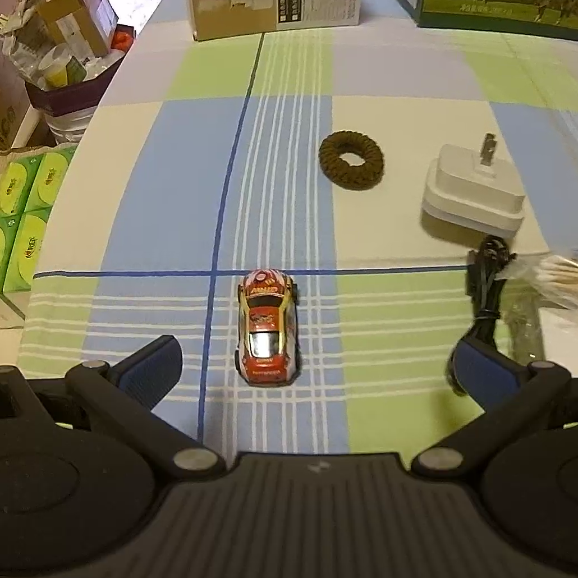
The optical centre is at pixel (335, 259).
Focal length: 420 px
Q1. What translation vector, in centimeters, points from the camera to the small toy car? Axes: x right, y down, z forward.
A1. (-2.5, 5.6, 19.5)

